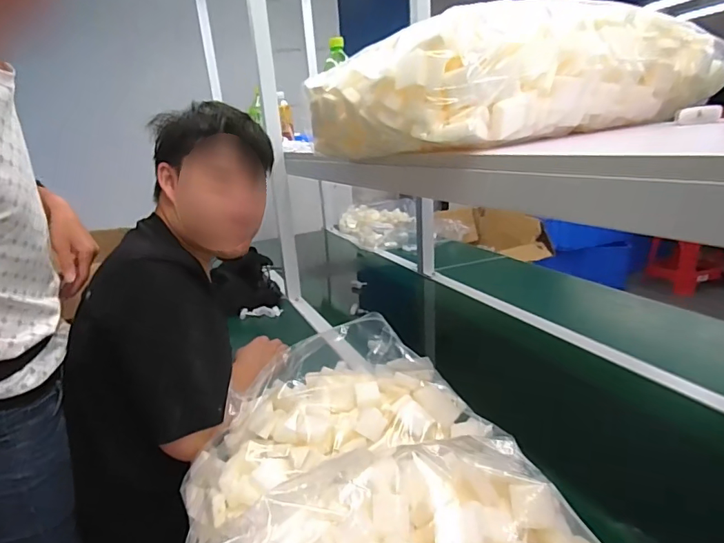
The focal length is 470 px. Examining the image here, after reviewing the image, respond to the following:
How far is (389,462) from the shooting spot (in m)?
0.495

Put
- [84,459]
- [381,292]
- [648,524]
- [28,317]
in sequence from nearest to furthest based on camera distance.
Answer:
[28,317]
[84,459]
[648,524]
[381,292]

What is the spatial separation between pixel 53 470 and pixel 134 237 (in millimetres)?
405

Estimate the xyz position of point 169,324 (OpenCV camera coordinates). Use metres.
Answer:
(-0.291, 0.081, 0.684)

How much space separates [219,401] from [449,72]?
0.535 metres

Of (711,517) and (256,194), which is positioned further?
(711,517)

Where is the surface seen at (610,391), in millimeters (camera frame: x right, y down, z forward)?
(695, 347, 1396)

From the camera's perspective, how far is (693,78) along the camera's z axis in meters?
0.724

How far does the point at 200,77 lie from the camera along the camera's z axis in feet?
6.340

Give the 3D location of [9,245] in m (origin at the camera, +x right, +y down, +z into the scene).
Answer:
(-0.461, -0.034, 0.582)

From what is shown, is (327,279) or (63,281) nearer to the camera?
(63,281)

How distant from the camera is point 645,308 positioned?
1268 mm

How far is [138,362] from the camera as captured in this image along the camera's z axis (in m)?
0.682

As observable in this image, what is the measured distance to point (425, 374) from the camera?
0.782m

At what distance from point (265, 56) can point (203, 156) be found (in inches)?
22.05

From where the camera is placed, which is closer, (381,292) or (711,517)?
(711,517)

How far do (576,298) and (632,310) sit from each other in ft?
0.588

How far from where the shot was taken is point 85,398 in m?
0.694

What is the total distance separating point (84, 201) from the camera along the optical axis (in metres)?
1.886

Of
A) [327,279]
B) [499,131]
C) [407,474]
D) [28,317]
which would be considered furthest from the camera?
[327,279]

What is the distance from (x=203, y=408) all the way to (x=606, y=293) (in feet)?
3.804

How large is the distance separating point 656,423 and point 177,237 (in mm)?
1208

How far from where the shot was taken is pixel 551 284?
154.8 centimetres
